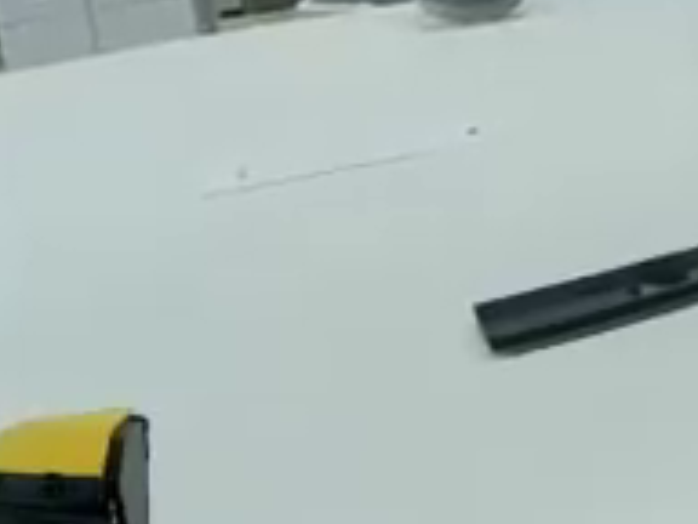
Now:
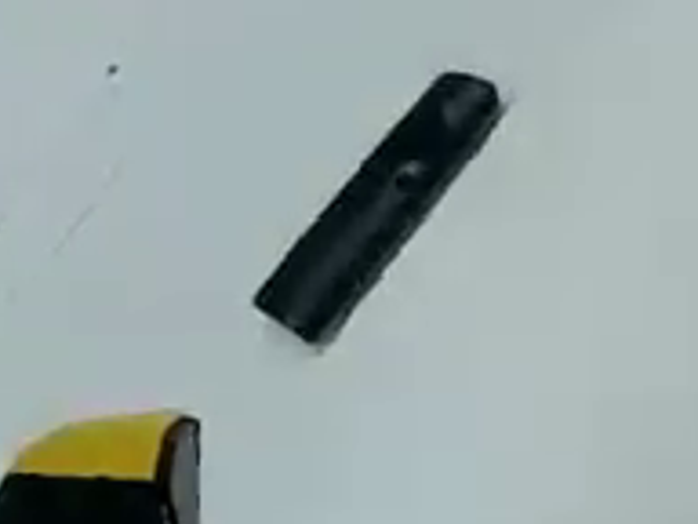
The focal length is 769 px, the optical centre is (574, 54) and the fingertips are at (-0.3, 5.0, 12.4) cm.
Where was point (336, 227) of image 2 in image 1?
[568, 295]
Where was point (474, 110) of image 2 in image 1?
out of view
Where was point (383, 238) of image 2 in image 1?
[600, 317]
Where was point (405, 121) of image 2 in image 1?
[660, 259]
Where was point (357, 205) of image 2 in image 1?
[592, 290]
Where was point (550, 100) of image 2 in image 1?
out of view
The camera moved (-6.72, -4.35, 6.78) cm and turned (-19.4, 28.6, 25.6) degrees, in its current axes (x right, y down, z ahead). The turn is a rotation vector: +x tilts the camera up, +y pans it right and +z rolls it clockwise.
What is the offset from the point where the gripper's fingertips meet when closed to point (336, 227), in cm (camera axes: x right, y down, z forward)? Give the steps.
Match in image 1: (568, 295)
Lens distortion: noticeable, but triangulation still works here
With the camera's turn undone = (568, 295) rotated by (19.4, -28.6, -25.6) degrees = (227, 110)
Disparity in y = 110 - 227 = -117 px
Pixels from centre = 110 - 54 = 56 px
Depth = (focal length · move down - pixels from centre · move ahead) / disparity = (769 · (-4.35) - 56 · 6.78) / (-117) = (-3345.15 - 379.68) / (-117) = -3724.83 / (-117) = 31.8 cm
Right of the camera ≈ -10.4 cm
Down from the camera ≈ 7.6 cm
From the fingertips = (right, down, depth) - fingertips = (-10.4, 7.6, 31.8) - (-0.3, 5.0, 12.4) = (-10.1, 2.6, 19.4) cm
Between the fingers? no
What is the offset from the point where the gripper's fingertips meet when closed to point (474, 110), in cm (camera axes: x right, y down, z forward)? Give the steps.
Match in image 1: out of view, so can't triangulate
Estimated depth ≈ 35.4 cm
Right of the camera = (x - centre x) · depth / focal length = (474 - 574) · 35.4 / 769 = -4.6 cm
Down from the camera = (y - centre y) · depth / focal length = (110 - 54) · 35.4 / 769 = 2.6 cm
From the fingertips = (right, down, depth) - fingertips = (-4.6, 2.6, 35.4) - (-0.3, 5.0, 12.4) = (-4.3, -2.4, 23.0) cm
Between the fingers? no
